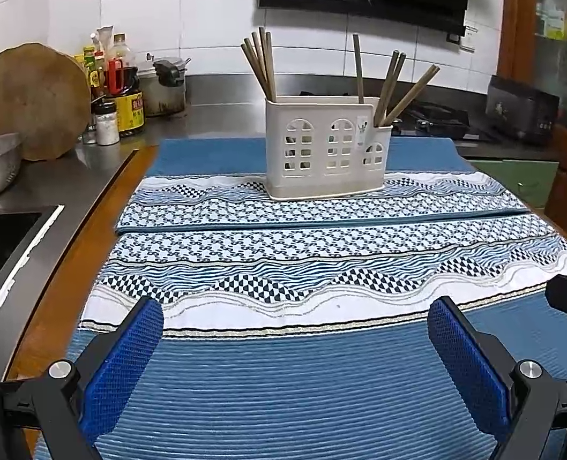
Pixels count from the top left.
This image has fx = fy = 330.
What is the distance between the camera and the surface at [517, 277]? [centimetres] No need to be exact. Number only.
33

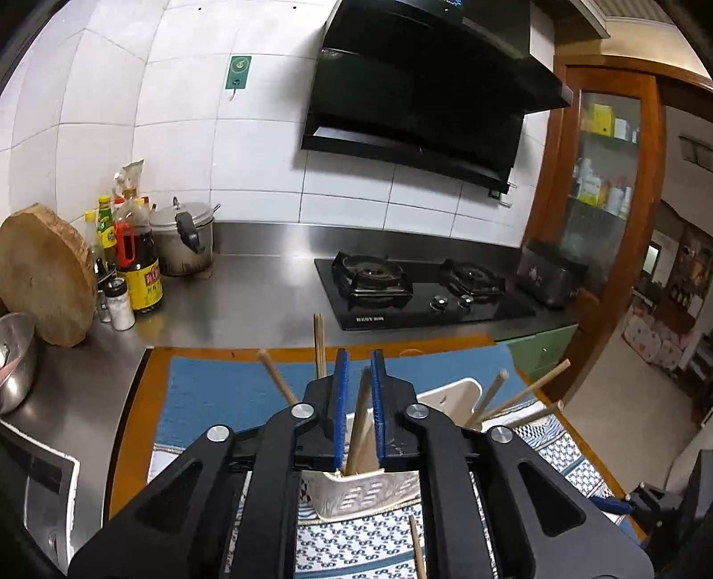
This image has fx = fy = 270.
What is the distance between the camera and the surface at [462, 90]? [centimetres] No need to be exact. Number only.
77

